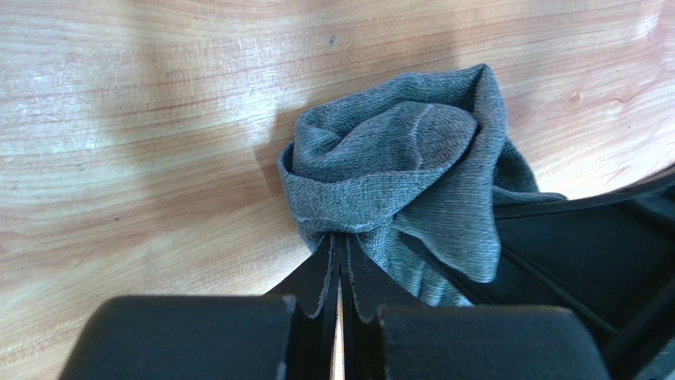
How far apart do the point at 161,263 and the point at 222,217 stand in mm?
27

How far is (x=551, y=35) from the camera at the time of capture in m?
0.172

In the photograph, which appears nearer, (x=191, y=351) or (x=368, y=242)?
(x=191, y=351)

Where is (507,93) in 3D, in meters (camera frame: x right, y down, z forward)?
(0.084, -0.051, 0.173)

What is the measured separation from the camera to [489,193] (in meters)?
0.116

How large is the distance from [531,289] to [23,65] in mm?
165

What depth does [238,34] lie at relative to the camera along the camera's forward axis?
0.348 feet

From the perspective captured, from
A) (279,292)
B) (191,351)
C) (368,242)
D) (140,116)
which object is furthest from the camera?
(368,242)

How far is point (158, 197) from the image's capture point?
115mm

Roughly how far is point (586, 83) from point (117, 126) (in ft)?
0.788

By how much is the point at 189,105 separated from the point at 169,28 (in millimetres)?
22

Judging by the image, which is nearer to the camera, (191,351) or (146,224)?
(191,351)

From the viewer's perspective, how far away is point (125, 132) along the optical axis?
102mm

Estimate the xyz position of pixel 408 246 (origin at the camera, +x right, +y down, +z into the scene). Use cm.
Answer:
(2.7, 2.2, 14.0)

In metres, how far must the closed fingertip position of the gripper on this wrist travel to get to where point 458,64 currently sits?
0.092

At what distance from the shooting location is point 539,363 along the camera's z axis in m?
0.030

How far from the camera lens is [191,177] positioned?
0.117 metres

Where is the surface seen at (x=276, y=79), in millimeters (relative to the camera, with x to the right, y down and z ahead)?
(-22, -39, 117)

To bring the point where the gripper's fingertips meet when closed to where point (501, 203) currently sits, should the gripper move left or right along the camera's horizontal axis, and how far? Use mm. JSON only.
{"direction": "right", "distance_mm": 62}

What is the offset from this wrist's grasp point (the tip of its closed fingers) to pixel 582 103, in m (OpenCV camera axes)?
(0.149, -0.074, 0.060)

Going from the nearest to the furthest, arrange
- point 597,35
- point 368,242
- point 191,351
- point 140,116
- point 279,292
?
point 191,351, point 279,292, point 140,116, point 368,242, point 597,35

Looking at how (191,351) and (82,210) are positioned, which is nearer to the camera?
(191,351)

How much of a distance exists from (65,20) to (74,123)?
27mm

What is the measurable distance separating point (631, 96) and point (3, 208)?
332mm

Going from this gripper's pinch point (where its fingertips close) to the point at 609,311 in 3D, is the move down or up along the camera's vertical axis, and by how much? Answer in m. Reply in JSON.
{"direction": "down", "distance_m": 0.018}

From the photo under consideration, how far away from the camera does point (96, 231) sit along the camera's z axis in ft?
0.360

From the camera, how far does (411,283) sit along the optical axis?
0.483 feet
